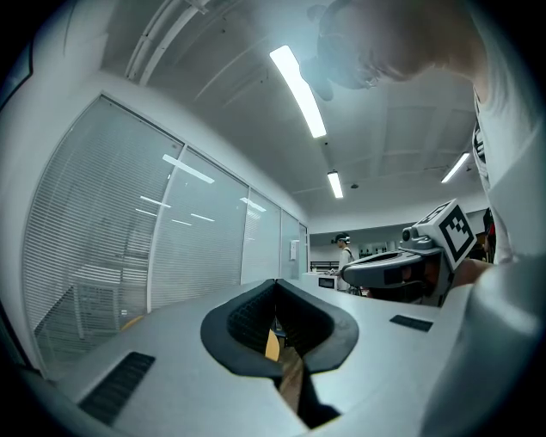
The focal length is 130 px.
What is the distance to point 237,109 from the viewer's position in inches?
75.11

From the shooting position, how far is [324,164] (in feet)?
10.461

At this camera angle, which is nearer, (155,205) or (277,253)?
(155,205)

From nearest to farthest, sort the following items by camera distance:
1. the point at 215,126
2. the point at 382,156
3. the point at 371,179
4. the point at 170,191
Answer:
the point at 170,191 → the point at 215,126 → the point at 382,156 → the point at 371,179

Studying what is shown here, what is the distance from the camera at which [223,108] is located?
172.7cm

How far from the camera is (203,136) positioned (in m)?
1.427

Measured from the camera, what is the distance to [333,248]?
4975mm

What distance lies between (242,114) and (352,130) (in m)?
2.280

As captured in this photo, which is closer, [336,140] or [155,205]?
[155,205]

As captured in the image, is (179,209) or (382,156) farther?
(382,156)

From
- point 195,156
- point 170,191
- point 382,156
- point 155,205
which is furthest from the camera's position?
point 382,156

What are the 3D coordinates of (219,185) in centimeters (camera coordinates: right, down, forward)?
(-71.3, -44.3, 163.9)

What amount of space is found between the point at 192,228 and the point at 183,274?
19.26 inches

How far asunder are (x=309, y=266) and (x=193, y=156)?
4.366m

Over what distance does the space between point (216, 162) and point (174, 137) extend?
60.0 centimetres

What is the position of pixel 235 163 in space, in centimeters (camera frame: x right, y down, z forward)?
(-59.6, -87.5, 191.3)

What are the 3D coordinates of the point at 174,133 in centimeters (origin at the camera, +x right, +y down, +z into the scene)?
(-108.2, -93.5, 108.1)

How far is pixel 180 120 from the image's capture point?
1139mm

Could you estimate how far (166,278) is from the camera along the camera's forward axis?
37.29 inches

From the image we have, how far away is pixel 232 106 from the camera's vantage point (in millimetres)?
1831

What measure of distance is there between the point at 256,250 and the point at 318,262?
12.857 feet

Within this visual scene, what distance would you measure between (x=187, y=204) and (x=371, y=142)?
3.852 metres

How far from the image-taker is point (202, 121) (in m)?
1.409
